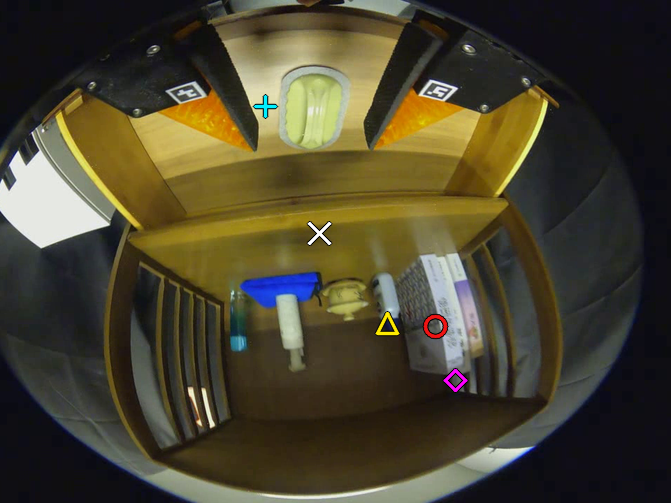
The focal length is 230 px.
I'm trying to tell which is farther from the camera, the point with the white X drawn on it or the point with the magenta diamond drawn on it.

The point with the magenta diamond drawn on it

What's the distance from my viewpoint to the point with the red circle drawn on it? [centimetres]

Roughly 36.3 cm

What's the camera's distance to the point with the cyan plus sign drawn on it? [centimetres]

Roughly 19.4 cm

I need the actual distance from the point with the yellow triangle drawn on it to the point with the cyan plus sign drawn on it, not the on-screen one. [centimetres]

Roughly 45.0 cm

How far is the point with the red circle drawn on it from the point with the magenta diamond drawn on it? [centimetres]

Roughly 24.3 cm

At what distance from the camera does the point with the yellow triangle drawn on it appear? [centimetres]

Roughly 42.3 cm

